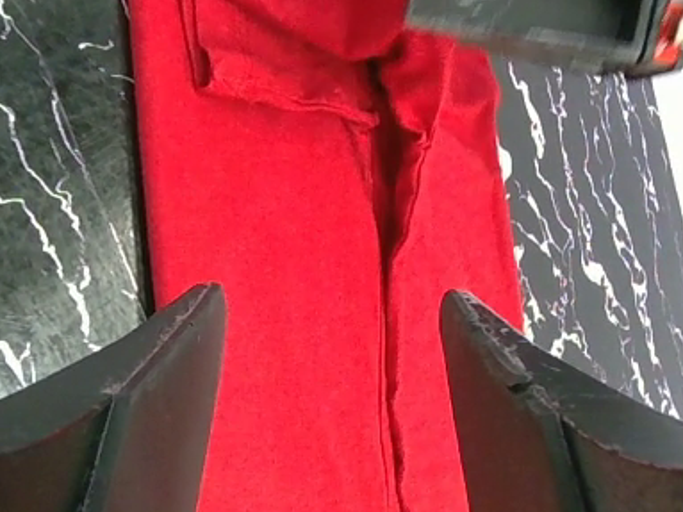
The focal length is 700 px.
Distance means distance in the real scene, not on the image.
A straight line from the spot at pixel [186, 52] to the spot at pixel [264, 361] would be 12.9 centimeters long.
Looking through the camera, the spot at pixel [186, 52] is about 27.1 centimeters away.
A straight line from the spot at pixel [345, 84] to the spot at pixel [65, 134] would be 12.9 centimeters long.
